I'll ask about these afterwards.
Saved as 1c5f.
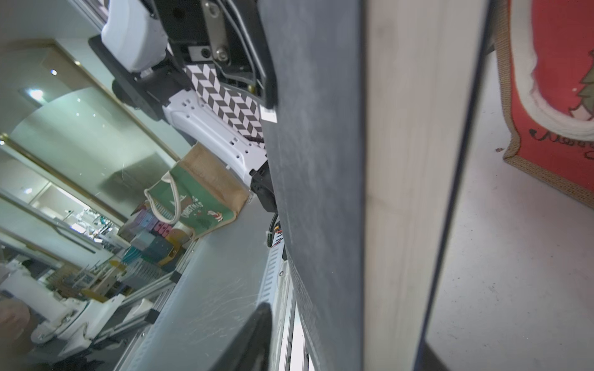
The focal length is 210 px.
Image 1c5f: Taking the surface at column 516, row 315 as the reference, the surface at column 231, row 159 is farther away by 200 millimeters.
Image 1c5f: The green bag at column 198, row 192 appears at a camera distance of 662 millimeters.
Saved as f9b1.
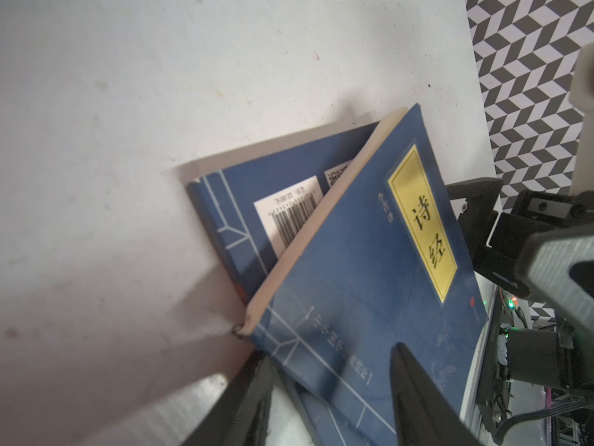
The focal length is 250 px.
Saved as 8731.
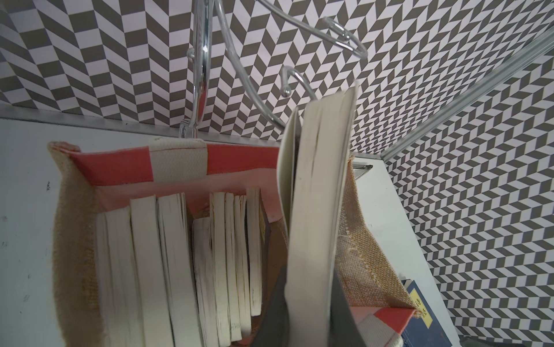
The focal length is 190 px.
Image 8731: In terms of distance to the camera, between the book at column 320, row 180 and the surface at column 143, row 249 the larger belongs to the surface at column 143, row 249.
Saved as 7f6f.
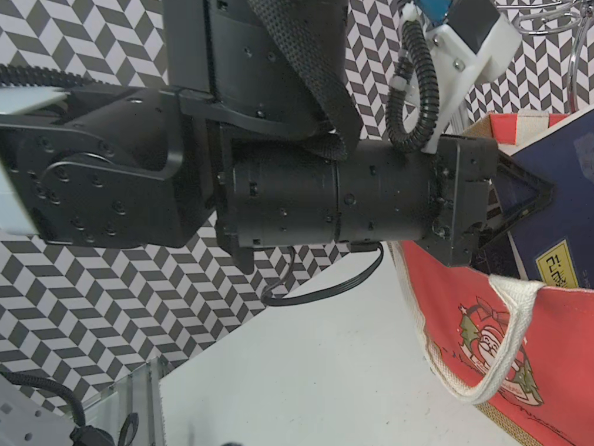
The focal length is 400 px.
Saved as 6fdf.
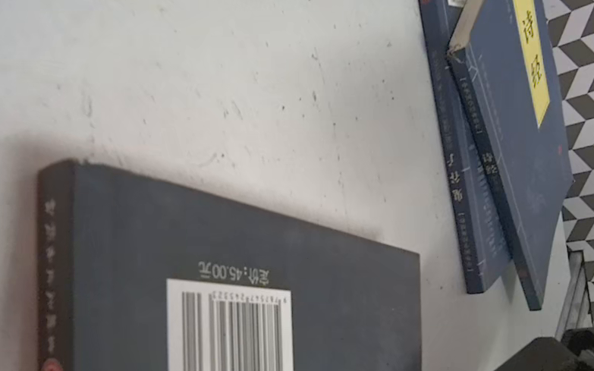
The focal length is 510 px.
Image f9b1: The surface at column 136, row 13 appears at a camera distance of 87 millimeters.
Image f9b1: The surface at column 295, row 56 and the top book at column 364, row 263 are 111 millimeters apart.
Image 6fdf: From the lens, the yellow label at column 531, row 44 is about 398 millimeters away.
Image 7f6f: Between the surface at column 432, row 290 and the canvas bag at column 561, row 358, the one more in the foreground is the canvas bag at column 561, row 358.
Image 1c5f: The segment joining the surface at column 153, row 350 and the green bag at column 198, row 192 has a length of 372 millimeters.
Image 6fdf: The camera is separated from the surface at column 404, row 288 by 200 millimeters.
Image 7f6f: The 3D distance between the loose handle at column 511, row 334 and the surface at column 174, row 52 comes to 207 millimeters.
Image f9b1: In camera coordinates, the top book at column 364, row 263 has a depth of 111 millimeters.
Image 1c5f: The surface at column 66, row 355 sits 627 millimeters from the camera.
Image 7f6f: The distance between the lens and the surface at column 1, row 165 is 203 millimeters.
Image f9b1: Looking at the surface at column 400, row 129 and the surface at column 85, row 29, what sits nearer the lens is the surface at column 85, row 29.
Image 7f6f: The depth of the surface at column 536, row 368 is 244 millimeters.
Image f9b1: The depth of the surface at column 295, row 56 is 140 millimeters.
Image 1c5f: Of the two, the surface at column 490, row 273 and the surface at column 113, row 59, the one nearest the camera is the surface at column 490, row 273.
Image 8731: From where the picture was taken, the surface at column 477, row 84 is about 587 millimeters away.
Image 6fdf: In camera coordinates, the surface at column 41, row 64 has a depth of 113 millimeters.
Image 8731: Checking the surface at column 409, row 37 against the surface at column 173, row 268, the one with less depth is the surface at column 173, row 268.
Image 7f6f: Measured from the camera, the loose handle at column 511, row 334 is 196 millimeters away.
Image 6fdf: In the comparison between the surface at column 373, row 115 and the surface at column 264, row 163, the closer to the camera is the surface at column 264, row 163.
